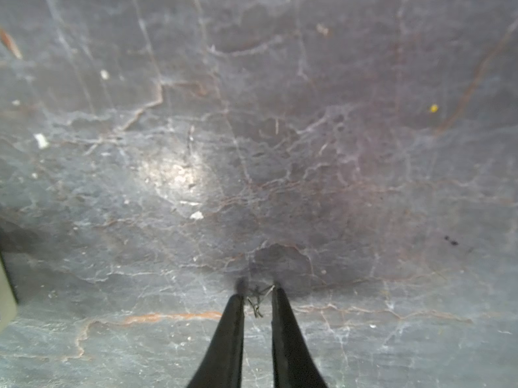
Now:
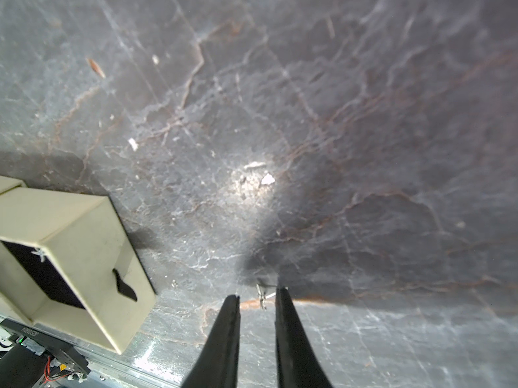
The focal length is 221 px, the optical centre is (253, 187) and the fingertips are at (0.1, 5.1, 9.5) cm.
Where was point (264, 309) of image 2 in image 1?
[161, 323]
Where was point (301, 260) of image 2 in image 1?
[209, 283]
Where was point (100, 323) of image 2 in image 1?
out of view
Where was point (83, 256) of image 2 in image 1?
out of view
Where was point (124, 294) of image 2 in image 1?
out of view
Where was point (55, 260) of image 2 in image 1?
out of view
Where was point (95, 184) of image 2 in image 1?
out of view
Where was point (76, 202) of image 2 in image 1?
out of view
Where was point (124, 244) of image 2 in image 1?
out of view
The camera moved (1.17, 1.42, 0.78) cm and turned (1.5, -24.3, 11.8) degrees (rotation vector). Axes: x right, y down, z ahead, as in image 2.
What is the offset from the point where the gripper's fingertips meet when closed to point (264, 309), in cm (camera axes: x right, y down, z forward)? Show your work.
Same point in image 1: (161, 323)
Lens distortion: small, but non-square pixels can throw off triangulation
Depth by eye ≈ 10.9 cm
Right of the camera ≈ 0.5 cm
Down from the camera ≈ 5.6 cm
Offset = (right, down, depth) - fingertips = (0.5, 5.6, 10.9) - (0.1, 5.1, 9.5) = (0.4, 0.5, 1.4) cm
If I closed now, would that point be between the fingertips? maybe
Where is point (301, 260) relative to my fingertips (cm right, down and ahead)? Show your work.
Same point in image 1: (209, 283)
Lens distortion: small, but non-square pixels can throw off triangulation
Depth by eye ≈ 8.5 cm
Right of the camera ≈ 1.8 cm
Down from the camera ≈ 2.6 cm
Offset = (right, down, depth) - fingertips = (1.8, 2.6, 8.5) - (0.1, 5.1, 9.5) = (1.7, -2.5, -1.0) cm
If I closed now, would that point be between the fingertips? no
